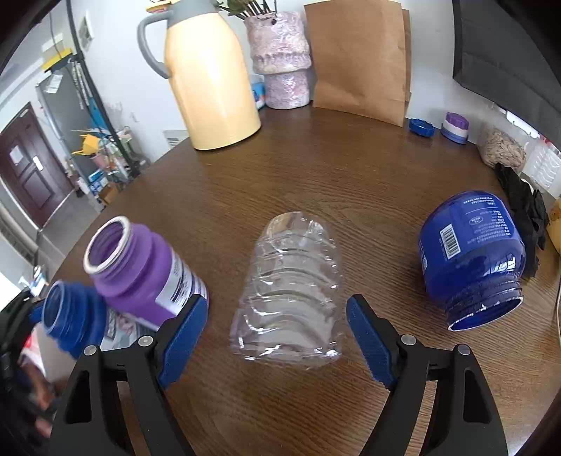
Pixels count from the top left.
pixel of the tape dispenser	not in frame
blue lid position in the image	(421, 127)
the pink vase observed depth	323 mm
